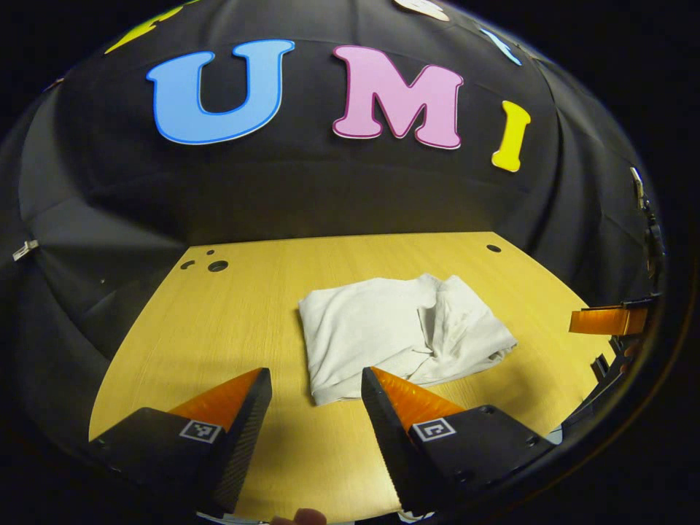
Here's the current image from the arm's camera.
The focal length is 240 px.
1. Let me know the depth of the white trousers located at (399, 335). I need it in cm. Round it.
About 32 centimetres.
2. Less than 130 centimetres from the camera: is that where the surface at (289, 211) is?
Yes.
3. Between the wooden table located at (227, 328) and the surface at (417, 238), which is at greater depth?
The surface at (417, 238).
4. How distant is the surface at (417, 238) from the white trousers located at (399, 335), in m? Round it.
About 0.46 metres.
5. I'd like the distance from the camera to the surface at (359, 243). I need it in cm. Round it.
About 65 centimetres.
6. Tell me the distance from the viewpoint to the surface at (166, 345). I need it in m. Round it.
About 0.28 metres.
